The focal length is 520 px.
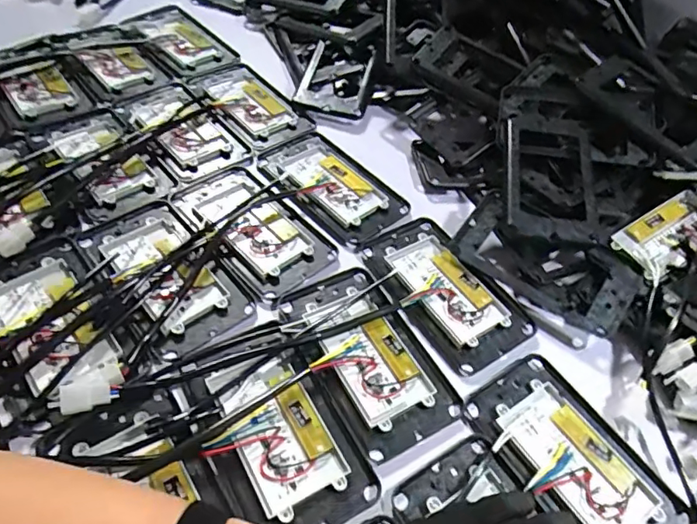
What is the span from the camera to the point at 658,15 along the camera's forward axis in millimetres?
667

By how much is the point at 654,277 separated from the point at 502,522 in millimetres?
279

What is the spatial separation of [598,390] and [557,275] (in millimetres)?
110

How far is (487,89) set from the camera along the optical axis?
0.638 m

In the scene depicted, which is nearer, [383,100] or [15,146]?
[15,146]

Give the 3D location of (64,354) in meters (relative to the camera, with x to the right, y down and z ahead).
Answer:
(-0.205, 0.067, 0.373)

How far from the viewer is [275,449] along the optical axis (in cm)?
35.5

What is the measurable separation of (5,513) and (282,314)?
0.772 feet

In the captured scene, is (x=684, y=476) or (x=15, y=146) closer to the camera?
(x=684, y=476)

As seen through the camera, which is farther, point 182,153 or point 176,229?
point 182,153

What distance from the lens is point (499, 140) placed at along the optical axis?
547 mm

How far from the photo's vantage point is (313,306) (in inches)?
17.07

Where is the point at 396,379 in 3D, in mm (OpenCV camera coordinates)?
(37, 90, 399)

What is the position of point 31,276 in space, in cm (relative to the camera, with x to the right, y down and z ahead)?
(-25.2, 1.2, 41.1)

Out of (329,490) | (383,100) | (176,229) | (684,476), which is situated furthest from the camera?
(383,100)

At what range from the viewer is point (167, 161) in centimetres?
52.6

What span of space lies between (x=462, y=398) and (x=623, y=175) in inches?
11.88

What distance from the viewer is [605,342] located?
17.72 inches

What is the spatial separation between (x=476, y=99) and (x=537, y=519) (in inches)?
18.57

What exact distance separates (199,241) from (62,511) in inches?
9.82

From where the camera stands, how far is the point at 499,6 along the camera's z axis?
26.20 inches

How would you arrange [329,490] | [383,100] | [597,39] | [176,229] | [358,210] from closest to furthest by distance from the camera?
1. [329,490]
2. [176,229]
3. [358,210]
4. [383,100]
5. [597,39]

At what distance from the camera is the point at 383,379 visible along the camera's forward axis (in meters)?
0.396
